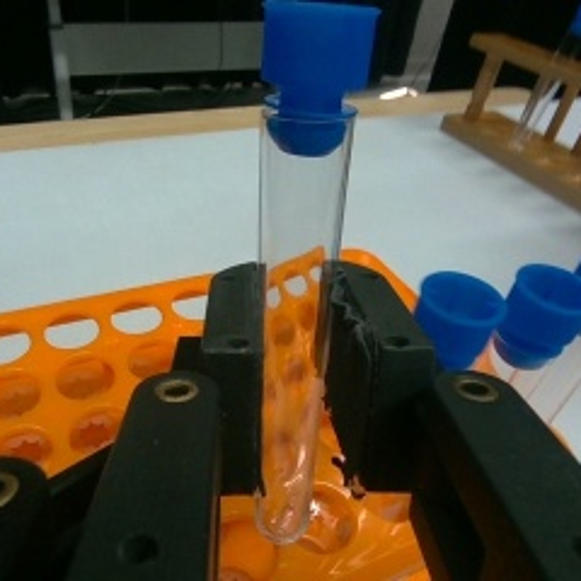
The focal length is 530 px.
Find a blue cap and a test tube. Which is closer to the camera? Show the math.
Blue cap: at (553, 298), depth ≈ 11.1 cm
Test tube: at (318, 35), depth ≈ 6.0 cm
Compare the depths: 6.0 < 11.1
Closer to the camera: test tube
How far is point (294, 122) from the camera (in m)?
0.065
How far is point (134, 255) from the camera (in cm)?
29.8
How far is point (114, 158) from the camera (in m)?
0.389
